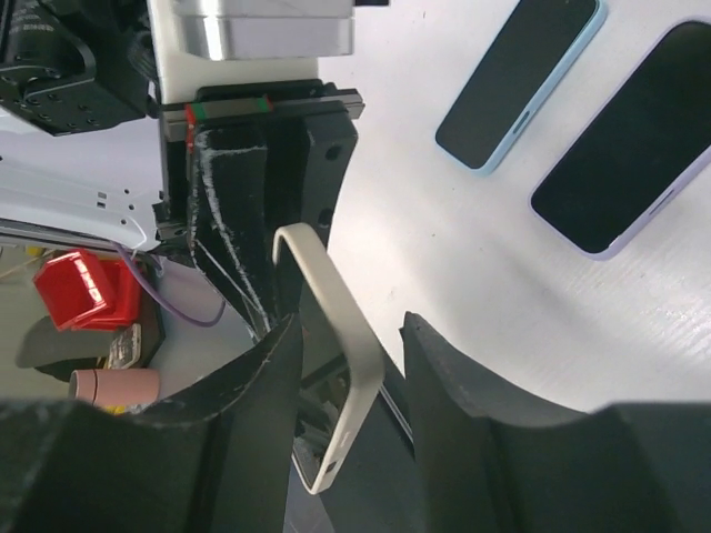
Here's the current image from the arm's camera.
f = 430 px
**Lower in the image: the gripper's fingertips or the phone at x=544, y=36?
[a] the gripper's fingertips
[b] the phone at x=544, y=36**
a

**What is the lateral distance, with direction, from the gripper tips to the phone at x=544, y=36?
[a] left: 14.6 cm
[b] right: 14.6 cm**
b

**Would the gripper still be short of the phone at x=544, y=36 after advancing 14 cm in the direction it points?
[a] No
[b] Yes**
b

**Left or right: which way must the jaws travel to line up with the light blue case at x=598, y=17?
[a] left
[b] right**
b

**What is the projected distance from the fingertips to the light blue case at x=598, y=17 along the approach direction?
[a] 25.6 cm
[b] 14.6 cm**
a

